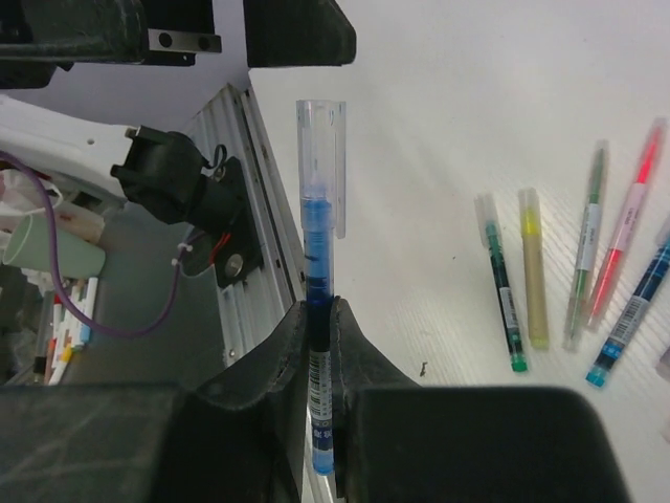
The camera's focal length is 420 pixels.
Pixel <382, 213> or the blue pen at <316, 263>: which one is nearer the camera? -> The nearer one is the blue pen at <316, 263>.
In three-dimensional space, how far apart are the blue pen at <316, 263> and pixel <221, 127>? -> Roughly 23.2 inches.
Pixel <159, 311> further away than pixel <87, 29>? True or false? -> True.
What's the 3D distance pixel <159, 311> to pixel <302, 444>? -> They're about 21.1 inches apart.
Could you estimate how far pixel <221, 127> is from the camera? -> Around 25.9 inches.
